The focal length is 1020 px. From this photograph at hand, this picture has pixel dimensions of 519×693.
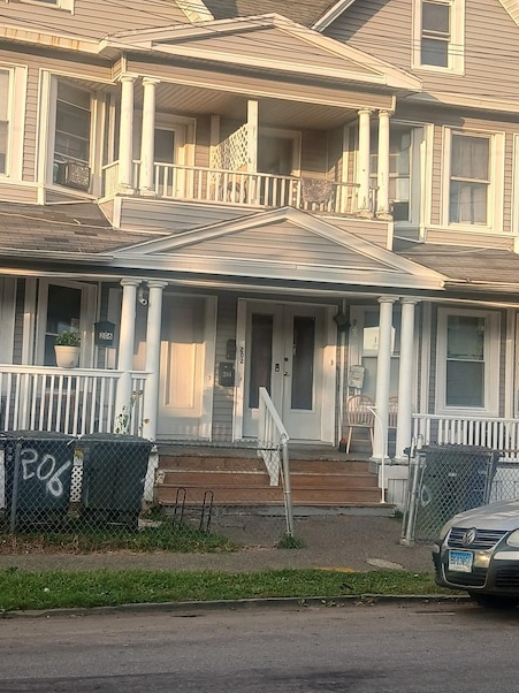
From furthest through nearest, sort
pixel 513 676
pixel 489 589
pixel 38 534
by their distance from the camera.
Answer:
pixel 38 534
pixel 489 589
pixel 513 676

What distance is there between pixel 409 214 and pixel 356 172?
1699 mm

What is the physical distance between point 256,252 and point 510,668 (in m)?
9.05

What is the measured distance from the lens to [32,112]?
51.9ft

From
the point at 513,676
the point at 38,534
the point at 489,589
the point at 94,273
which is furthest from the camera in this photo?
the point at 94,273

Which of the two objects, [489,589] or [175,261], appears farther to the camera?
[175,261]

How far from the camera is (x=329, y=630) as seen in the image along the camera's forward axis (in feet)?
27.1

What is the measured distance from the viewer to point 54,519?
11.5 metres

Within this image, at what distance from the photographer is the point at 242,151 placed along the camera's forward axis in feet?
53.5

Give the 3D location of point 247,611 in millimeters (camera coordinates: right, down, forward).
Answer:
(-102, 2351, 9019)

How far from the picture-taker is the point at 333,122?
17670 mm

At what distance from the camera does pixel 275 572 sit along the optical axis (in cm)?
1037

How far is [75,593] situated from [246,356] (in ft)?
27.9

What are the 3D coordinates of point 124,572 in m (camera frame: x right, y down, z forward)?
(-1.33, 2.23, 10.01)

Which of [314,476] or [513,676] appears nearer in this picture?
[513,676]

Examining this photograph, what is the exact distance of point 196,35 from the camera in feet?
50.8

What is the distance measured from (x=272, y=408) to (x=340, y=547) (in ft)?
9.53

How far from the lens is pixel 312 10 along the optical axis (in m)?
18.4

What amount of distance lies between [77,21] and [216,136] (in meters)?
2.98

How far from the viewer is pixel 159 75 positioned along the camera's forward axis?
50.9 ft

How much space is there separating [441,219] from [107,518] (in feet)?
30.2

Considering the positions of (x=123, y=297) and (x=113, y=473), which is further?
(x=123, y=297)

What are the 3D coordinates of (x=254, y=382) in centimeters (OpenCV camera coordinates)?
(-8, 61, 1724)
